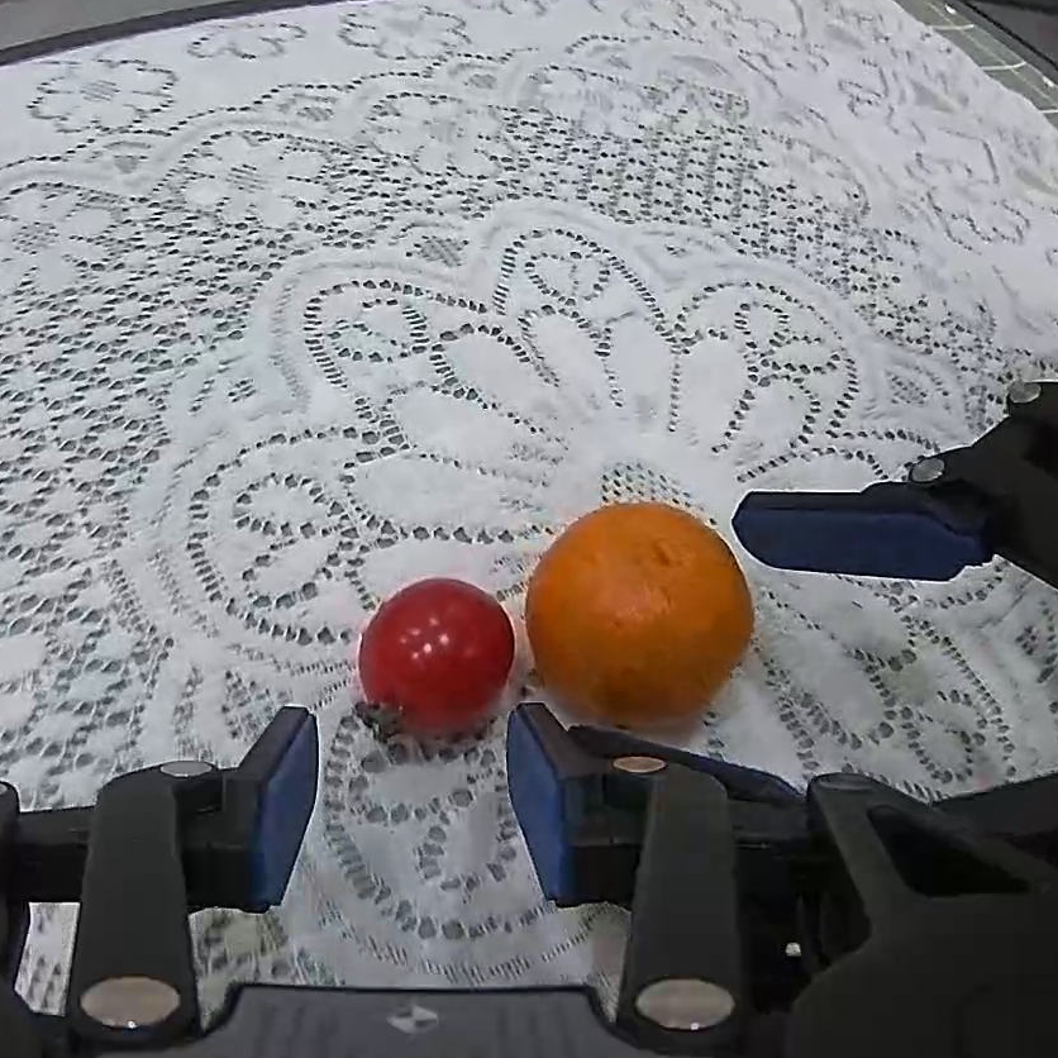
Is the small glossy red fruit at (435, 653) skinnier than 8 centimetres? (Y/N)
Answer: Y
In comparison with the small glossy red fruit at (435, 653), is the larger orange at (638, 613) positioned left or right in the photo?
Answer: right
